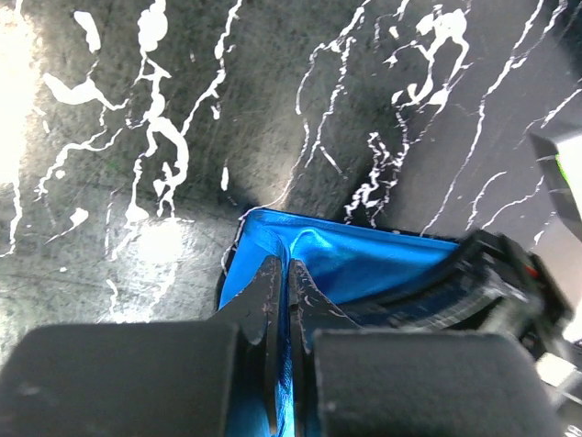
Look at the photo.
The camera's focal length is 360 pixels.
> quick check: point (x=94, y=168) or point (x=180, y=319) closer to cam? Tell me briefly.
That's point (x=94, y=168).
> Point (x=118, y=278) — depth? (Unit: cm) Tell me briefly.
The depth is 15.9 centimetres.
> So how far away from us is point (x=166, y=234) in this picture? (Unit: cm) Tell me briefly.
The camera is 15.7 centimetres from point (x=166, y=234).
> Quick sanity check: point (x=341, y=148) more than 29 centimetres out from the camera?
No.
> depth of point (x=354, y=305)
(Unit: cm) Tell me briefly.
Depth: 17.5 centimetres.
> How far away from the viewer does point (x=545, y=27) sit? (Unit: cm) Tell me briefly.
It's about 17.1 centimetres away.
> how far between point (x=166, y=234) and point (x=94, y=168)
(Unit: cm) Tell me briefly.
It comes to 3.9 centimetres.
